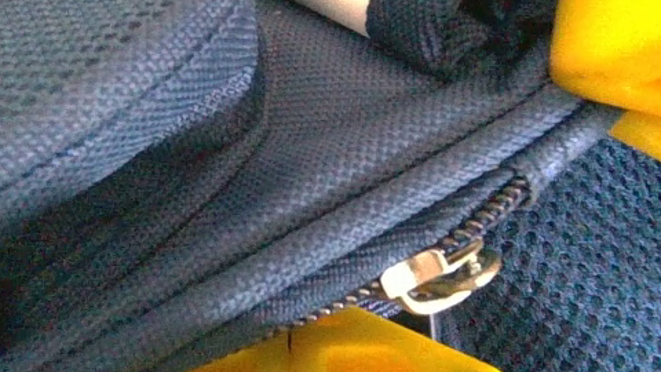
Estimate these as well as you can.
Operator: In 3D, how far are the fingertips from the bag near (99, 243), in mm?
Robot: 42 mm
